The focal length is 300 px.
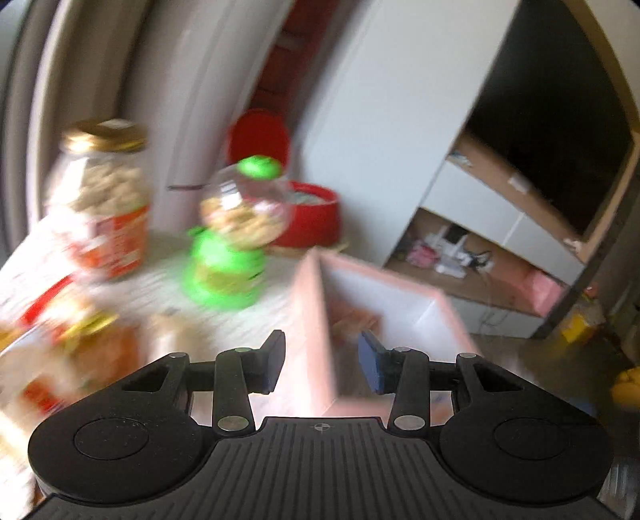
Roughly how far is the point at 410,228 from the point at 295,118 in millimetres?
728

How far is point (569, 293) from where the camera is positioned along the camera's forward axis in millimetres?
1720

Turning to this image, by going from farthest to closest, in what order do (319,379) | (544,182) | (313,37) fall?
(544,182), (313,37), (319,379)

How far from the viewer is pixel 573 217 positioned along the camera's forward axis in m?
1.381

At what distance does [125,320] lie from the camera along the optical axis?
0.663 ft

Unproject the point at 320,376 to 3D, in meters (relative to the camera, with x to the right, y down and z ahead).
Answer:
(0.000, 0.079, 0.200)

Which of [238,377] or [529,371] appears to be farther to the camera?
[529,371]

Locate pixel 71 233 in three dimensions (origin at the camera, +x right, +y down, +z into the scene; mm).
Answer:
(-222, -28, 196)

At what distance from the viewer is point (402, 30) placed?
63.8 centimetres

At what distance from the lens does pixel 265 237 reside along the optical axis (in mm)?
274

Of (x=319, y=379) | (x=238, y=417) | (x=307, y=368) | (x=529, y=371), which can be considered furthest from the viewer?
(x=529, y=371)

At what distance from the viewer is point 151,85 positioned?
0.486 meters

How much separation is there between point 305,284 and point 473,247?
5.294ft

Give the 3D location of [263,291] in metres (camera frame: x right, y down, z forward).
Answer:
(-0.067, 0.031, 0.347)

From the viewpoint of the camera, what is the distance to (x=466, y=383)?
72mm

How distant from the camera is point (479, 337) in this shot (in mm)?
1609

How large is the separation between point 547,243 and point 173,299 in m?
1.736

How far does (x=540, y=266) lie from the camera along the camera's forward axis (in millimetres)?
1396

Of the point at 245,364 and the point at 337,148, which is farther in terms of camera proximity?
the point at 337,148

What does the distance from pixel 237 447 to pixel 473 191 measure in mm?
1184

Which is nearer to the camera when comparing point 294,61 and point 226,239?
point 226,239

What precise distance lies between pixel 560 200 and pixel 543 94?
0.669m

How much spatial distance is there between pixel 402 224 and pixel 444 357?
0.756 m
